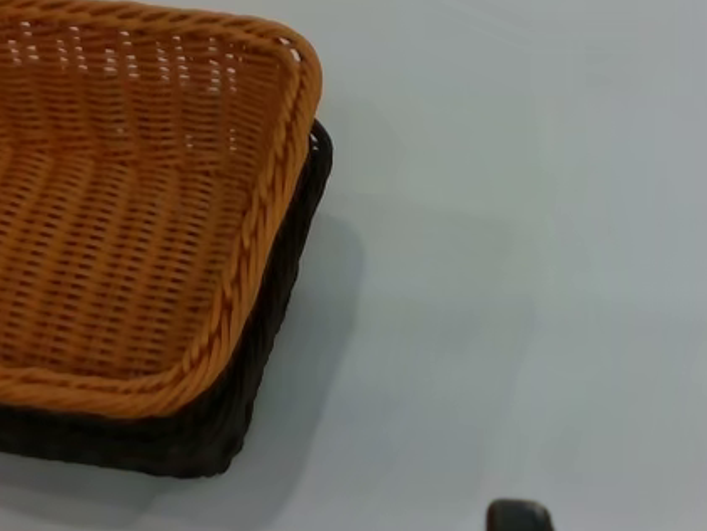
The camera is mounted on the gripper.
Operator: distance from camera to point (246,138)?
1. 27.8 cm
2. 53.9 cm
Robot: 2
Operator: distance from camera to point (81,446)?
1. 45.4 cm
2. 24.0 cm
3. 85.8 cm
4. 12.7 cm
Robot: 1
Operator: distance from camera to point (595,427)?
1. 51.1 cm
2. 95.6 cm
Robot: 1
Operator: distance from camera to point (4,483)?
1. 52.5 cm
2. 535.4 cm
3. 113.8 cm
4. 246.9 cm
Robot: 1
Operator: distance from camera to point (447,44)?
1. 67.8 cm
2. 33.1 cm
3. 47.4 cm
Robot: 1
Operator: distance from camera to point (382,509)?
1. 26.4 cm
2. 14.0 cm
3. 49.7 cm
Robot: 3
